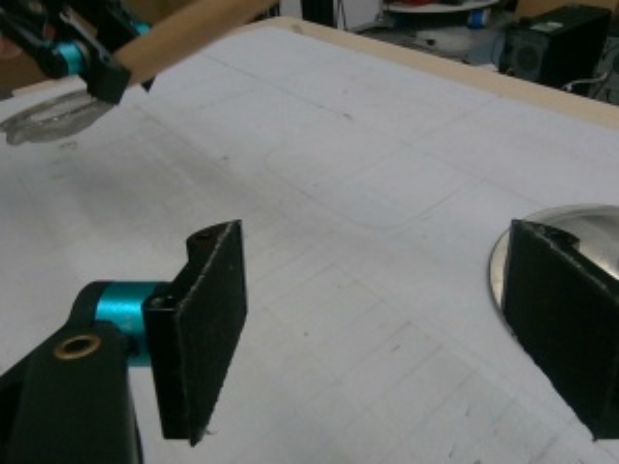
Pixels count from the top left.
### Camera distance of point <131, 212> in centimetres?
about 32.1 centimetres

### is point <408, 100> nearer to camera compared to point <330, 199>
no

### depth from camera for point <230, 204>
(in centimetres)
about 31.7 centimetres

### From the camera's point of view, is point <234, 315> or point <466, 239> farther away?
point <466, 239>

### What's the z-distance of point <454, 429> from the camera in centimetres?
about 17.8 centimetres

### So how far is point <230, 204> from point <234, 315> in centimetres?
about 23.2 centimetres

